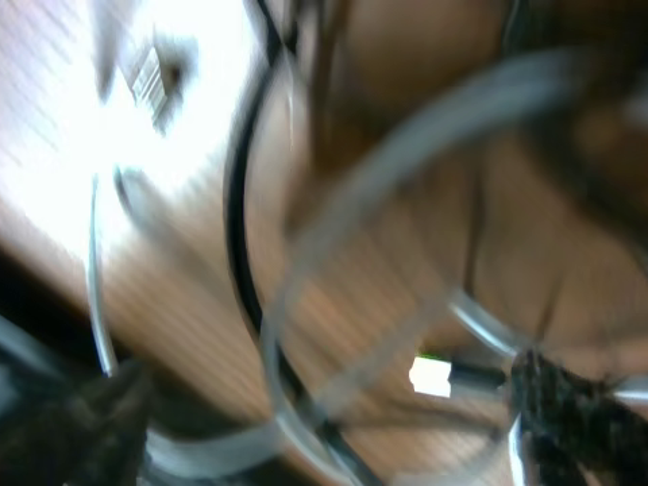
Q: In three-dimensional space, how far apart are the surface at [128, 19] and the surface at [309, 240]?
[A] 0.033 meters
[B] 0.076 meters
[C] 0.021 meters
[D] 0.050 meters
A: B
Q: Please determine how far apart the surface at [450, 184] and the surface at [47, 262] are.
[A] 0.353 meters
[B] 0.136 meters
[C] 0.219 meters
A: B
Q: checking depth order, the surface at [450, 184] or the surface at [143, 409] nearer the camera?
[A] the surface at [450, 184]
[B] the surface at [143, 409]
A: B
Q: what is distance of the surface at [128, 19] to the camera
[A] 0.376 meters
[B] 0.711 meters
[C] 0.199 meters
[D] 0.105 meters
A: D
Q: Based on this photo, what's the distance between the surface at [143, 409] and the surface at [61, 381]?
[A] 0.060 meters
[B] 0.096 meters
A: B
Q: Which one is more in the foreground, the surface at [236, 446] or the surface at [47, 262]?
[A] the surface at [47, 262]
[B] the surface at [236, 446]
A: A
Q: Estimate the camera's range to the surface at [61, 381].
[A] 0.157 meters
[B] 0.109 meters
A: A
Q: How far back from the lens is the surface at [309, 240]?
[A] 0.050 meters
[B] 0.137 meters
[C] 0.030 meters
[D] 0.083 meters
A: B
